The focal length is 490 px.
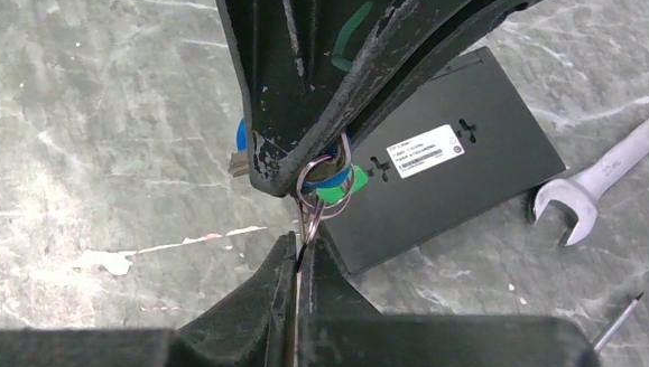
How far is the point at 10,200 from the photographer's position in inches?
11.32

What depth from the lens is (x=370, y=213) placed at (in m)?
0.284

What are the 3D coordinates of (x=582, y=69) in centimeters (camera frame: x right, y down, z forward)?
(19.5, -8.6, 36.7)

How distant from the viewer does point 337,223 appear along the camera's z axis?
27.9 cm

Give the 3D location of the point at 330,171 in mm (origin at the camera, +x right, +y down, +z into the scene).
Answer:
(1, -3, 135)

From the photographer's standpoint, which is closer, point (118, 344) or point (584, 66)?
point (118, 344)

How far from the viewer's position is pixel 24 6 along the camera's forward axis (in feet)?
1.088

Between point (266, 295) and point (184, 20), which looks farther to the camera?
point (184, 20)

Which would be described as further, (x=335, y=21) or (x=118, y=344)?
(x=335, y=21)

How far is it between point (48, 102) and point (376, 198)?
218mm

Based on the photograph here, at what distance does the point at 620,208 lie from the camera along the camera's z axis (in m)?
0.332

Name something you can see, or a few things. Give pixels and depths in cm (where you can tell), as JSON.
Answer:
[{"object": "black box", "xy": [446, 170], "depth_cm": 29.8}, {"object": "blue key", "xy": [239, 137]}, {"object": "silver spanner", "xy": [637, 147], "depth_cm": 34.2}]

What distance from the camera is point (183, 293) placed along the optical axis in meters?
0.281

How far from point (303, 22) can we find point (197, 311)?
0.208 m

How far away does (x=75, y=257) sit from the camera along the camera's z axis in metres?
0.281

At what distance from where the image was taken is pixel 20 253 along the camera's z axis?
0.278 metres

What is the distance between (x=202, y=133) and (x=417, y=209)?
145mm

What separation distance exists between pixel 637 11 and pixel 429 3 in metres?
0.396
